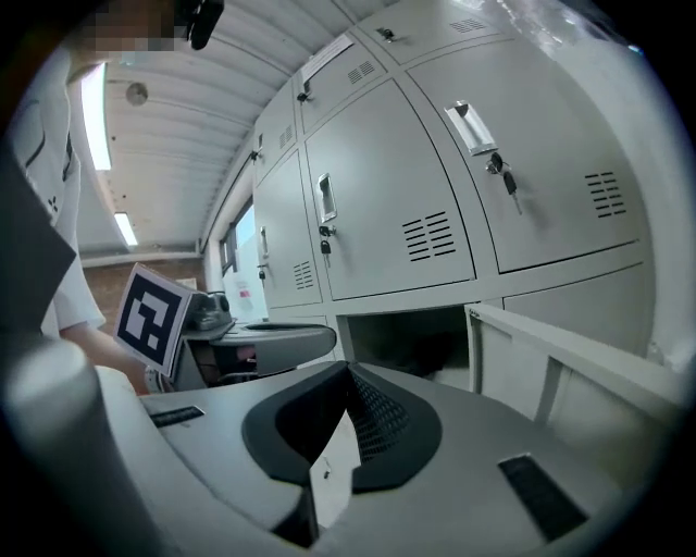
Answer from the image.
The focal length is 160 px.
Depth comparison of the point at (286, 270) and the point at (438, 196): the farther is the point at (286, 270).
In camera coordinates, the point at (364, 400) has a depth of 3.3 inches.
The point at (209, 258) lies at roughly 123.6 inches from the camera.
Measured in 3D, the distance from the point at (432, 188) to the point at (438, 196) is 0.6 inches.
